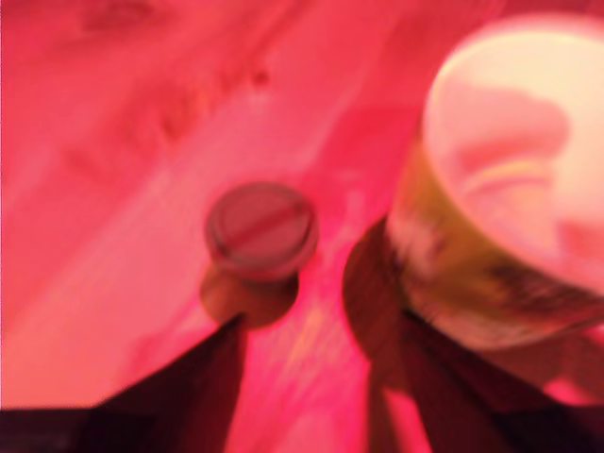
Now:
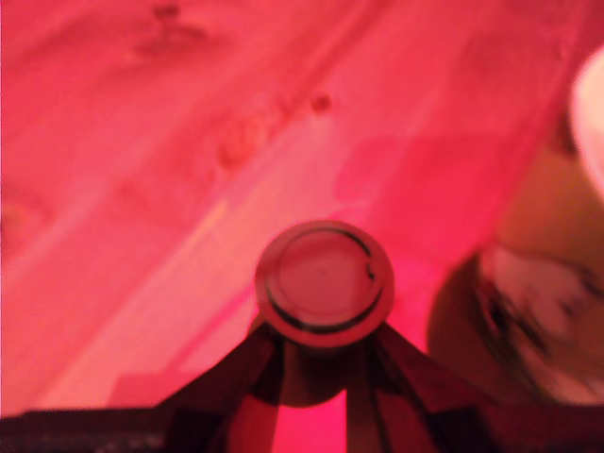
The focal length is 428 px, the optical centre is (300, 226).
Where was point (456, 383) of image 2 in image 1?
on the gripper
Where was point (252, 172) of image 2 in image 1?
[194, 140]
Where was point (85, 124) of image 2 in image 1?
[34, 96]
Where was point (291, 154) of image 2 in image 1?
[230, 124]
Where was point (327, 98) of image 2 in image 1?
[266, 73]
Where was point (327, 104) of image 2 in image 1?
[266, 78]
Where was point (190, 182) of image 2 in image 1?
[135, 150]
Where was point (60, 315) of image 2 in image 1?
[13, 270]
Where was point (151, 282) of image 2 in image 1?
[98, 240]
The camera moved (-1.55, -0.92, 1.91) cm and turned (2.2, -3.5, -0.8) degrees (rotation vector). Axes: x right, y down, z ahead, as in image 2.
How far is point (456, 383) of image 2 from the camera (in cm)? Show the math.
Match in image 1: it moves with the camera, so can't triangulate
Depth ≈ 8.7 cm
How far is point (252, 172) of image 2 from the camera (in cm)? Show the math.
Match in image 1: (194, 140)
Lens distortion: small
Without the rotation = (194, 140) rotated by (-2.2, 3.5, 0.8) degrees = (223, 157)
Disparity in x = 223 - 252 = -29 px
Pixels from centre = 223 - 300 = -77 px
Depth = (focal length × move right - pixels from centre × move ahead) / disparity = (428 × (-1.55) - (-77) × 1.91) / (-29) = (-663.4 - (-147.07)) / (-29) = -516.33 / (-29) = 17.8 cm
